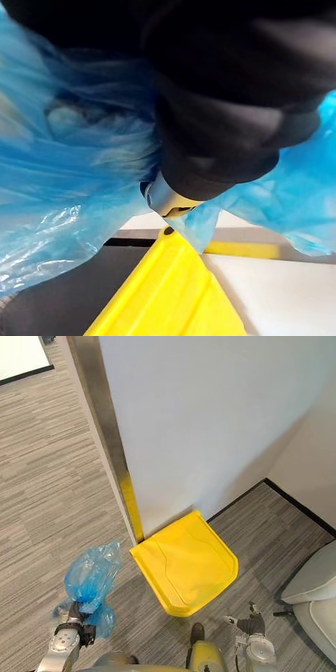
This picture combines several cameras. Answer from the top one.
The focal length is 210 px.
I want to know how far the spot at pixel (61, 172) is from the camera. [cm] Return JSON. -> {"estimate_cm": 11.9}
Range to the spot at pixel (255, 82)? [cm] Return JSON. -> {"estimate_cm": 5.4}
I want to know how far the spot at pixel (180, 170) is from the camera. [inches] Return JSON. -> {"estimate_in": 3.7}
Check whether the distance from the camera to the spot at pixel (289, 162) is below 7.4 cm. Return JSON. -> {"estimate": false}
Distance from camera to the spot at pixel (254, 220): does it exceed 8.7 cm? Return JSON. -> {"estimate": true}
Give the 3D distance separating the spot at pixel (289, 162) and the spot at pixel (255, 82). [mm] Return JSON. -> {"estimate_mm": 82}
